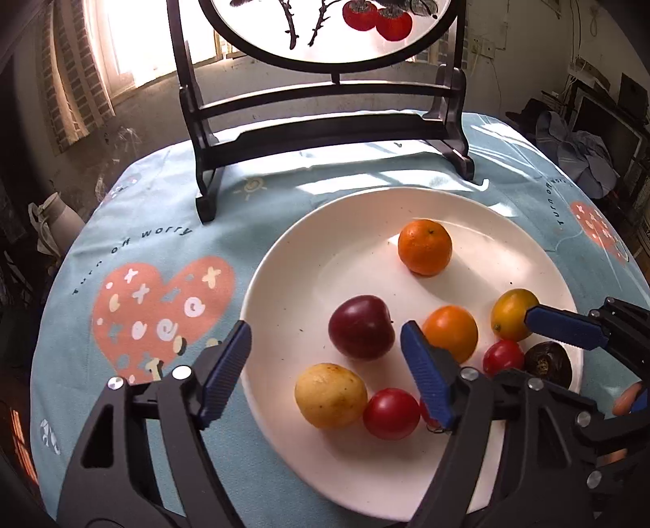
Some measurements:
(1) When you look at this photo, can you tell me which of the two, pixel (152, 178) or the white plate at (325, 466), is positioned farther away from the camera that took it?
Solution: pixel (152, 178)
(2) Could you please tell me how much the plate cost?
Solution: I'm sorry, but the photo can't show what the plate cost.
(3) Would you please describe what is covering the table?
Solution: The table is covered with a light blue cloth decorated with printed hearts and lettering.
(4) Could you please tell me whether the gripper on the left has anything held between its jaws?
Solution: No, the left gripper's jaws are open with nothing held between them.
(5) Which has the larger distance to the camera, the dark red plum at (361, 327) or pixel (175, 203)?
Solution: pixel (175, 203)
